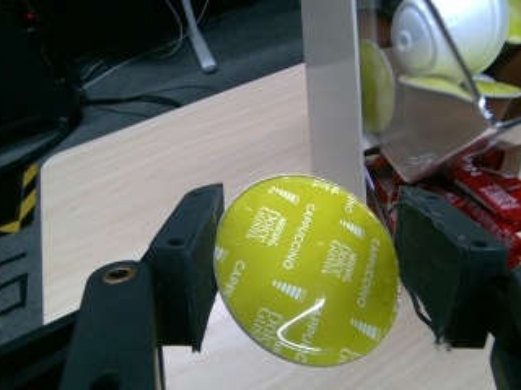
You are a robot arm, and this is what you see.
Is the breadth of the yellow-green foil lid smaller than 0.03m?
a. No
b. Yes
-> a
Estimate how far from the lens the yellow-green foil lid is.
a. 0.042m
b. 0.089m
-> b
